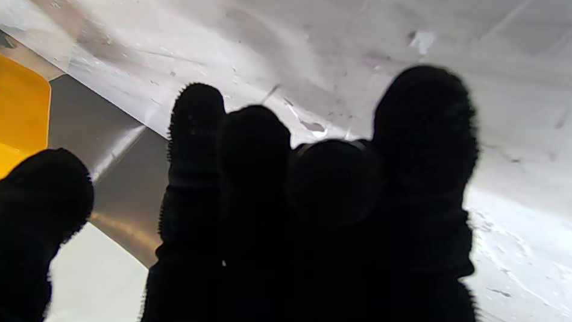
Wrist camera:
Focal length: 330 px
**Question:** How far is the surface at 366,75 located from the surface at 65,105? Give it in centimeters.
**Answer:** about 63.3cm

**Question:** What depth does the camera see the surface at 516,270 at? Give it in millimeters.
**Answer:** about 177mm

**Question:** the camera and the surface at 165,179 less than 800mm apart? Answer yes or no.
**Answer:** yes

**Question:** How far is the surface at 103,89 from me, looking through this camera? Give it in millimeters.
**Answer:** about 487mm

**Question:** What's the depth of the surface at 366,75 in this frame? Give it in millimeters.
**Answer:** about 113mm

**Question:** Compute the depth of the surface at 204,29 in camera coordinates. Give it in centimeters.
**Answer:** about 14.7cm

